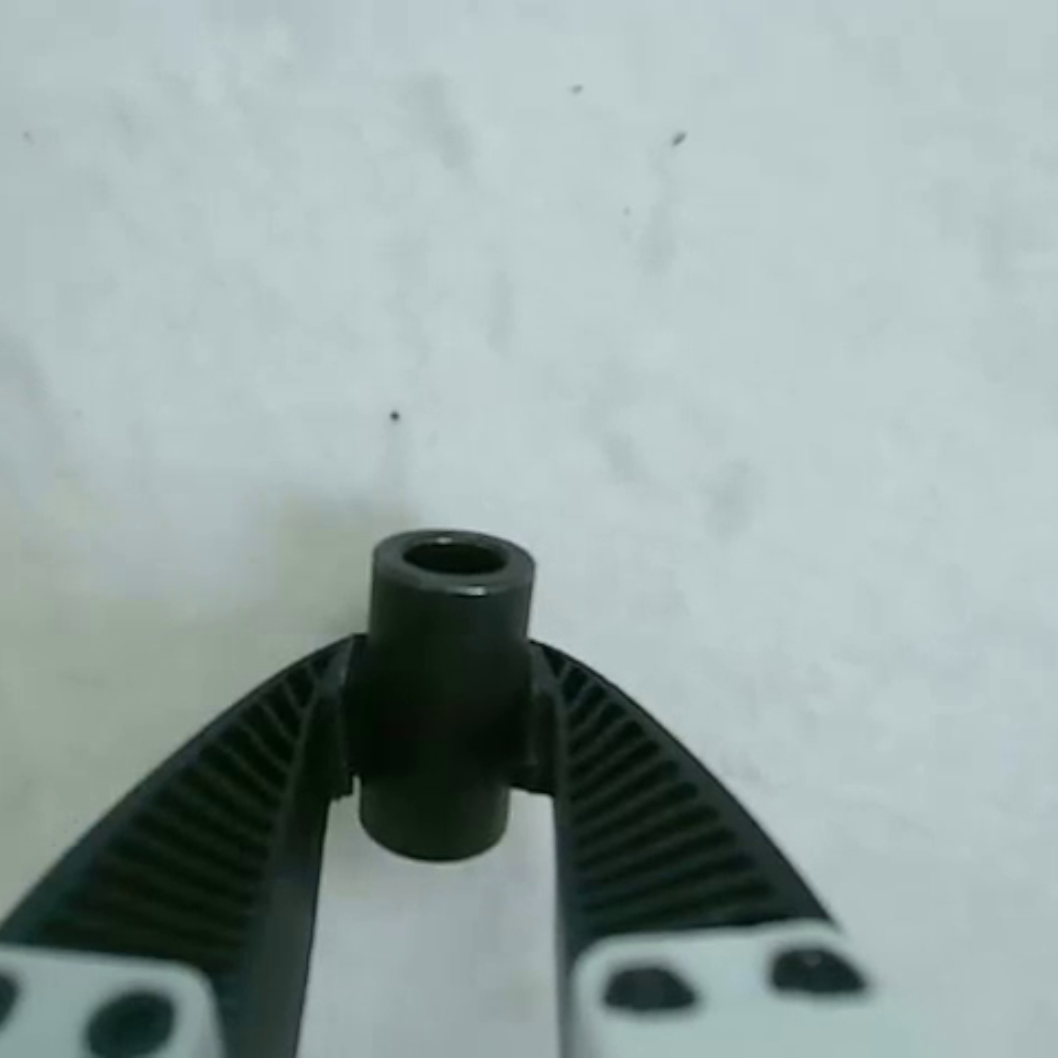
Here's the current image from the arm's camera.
The span of the black sleeve located at (446, 695) from edge to edge is 0.025 m.
Judging from the image, the black sleeve located at (446, 695) is about 0.040 m long.
Seen from the camera, the black sleeve located at (446, 695) lies at a depth of 0.113 m.
